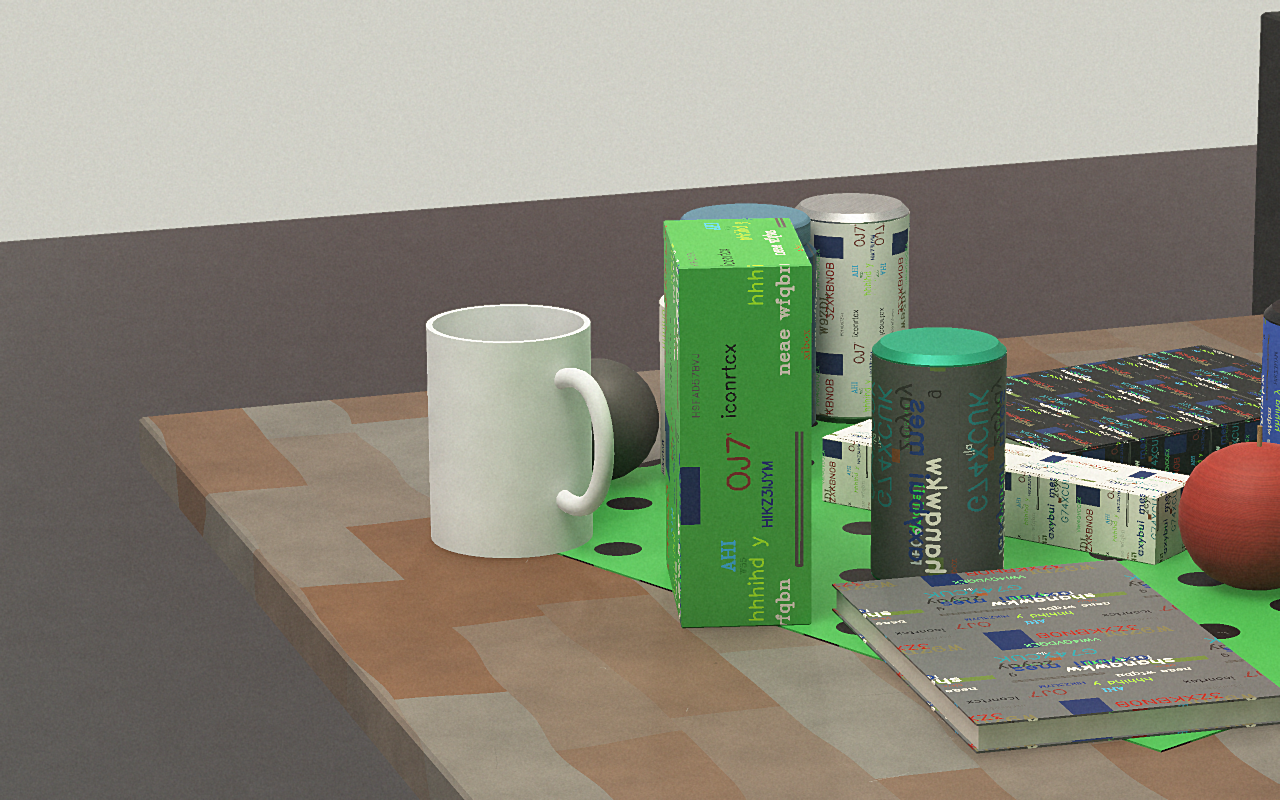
- the mug located at column 514, row 431 z distance from camera: 6.7 feet
- lens-to-can located at column 855, row 294 distance: 7.5 feet
- the box located at column 738, row 422 distance from lens: 6.3 feet
- far object the surface at column 1250, row 358 vs the surface at column 1141, row 629: The surface at column 1250, row 358
- camera-nearest of the surface at column 1062, row 363 and the surface at column 531, row 300: The surface at column 1062, row 363
- the surface at column 879, row 333 range from camera: 7.6 feet
- camera depth of the surface at column 1106, row 475: 6.8 feet
